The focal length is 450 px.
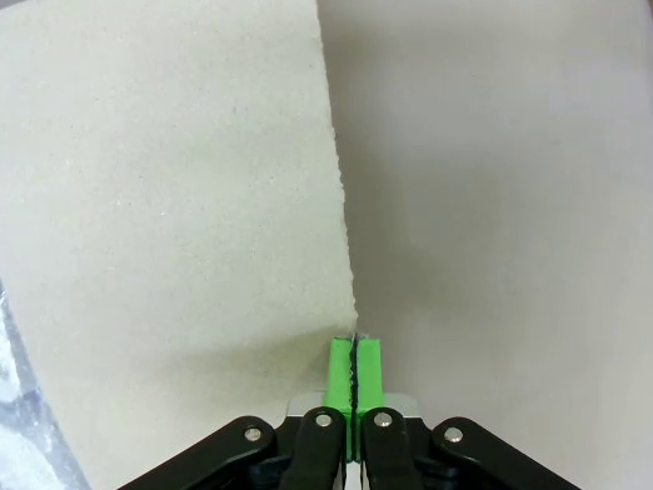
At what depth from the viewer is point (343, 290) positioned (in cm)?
14.0

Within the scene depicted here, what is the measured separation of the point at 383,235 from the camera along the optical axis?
0.686 ft

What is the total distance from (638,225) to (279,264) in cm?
18.2

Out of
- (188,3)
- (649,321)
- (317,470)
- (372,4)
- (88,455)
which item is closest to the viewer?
(317,470)

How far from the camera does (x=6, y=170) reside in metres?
0.115

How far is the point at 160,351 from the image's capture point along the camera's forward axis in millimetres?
140

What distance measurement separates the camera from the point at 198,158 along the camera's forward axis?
12.3cm

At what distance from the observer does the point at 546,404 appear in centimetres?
22.6

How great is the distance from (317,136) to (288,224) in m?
0.027

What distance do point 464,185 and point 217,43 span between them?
0.129 m

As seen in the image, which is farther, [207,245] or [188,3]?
[207,245]

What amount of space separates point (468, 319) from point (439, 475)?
13.1 cm

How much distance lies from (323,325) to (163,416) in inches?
2.71

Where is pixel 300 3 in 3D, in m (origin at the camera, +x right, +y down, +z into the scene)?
(-0.007, -0.067, 0.113)

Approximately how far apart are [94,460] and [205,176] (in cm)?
12.7

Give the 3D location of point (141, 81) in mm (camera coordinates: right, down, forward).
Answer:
(-52, -46, 114)

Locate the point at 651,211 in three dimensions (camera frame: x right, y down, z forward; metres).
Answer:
(0.166, -0.017, 0.189)

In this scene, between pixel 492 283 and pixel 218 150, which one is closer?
pixel 218 150

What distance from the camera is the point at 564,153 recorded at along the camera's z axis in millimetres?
187

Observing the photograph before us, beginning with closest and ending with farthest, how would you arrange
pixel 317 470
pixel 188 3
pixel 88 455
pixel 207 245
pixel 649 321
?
pixel 317 470
pixel 188 3
pixel 207 245
pixel 88 455
pixel 649 321

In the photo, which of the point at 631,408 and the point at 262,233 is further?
the point at 631,408

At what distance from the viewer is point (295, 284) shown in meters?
0.138

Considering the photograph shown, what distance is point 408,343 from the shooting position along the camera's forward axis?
8.82 inches
